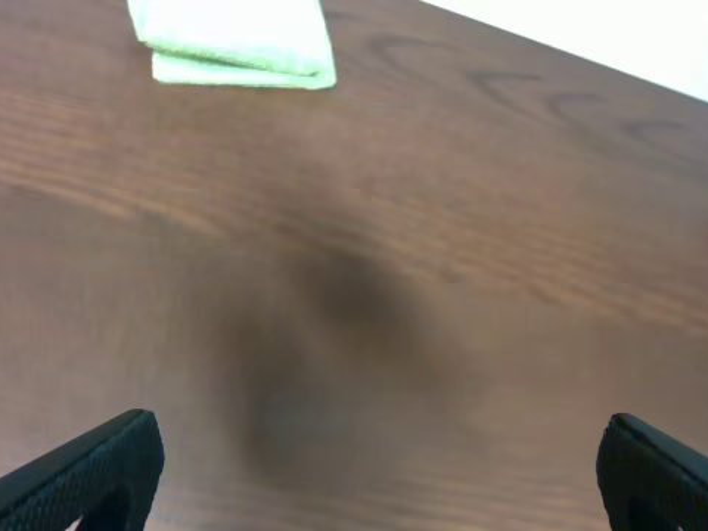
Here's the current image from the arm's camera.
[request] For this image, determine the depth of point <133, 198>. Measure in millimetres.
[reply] Approximately 336 millimetres.
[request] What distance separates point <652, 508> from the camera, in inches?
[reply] It's about 3.0 inches away.
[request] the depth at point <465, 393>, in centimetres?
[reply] 33.6 centimetres.
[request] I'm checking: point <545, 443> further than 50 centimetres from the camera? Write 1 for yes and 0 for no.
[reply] 0
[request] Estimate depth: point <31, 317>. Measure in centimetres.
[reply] It's about 28.6 centimetres away.
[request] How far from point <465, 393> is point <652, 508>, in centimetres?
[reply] That's roughly 26.6 centimetres.
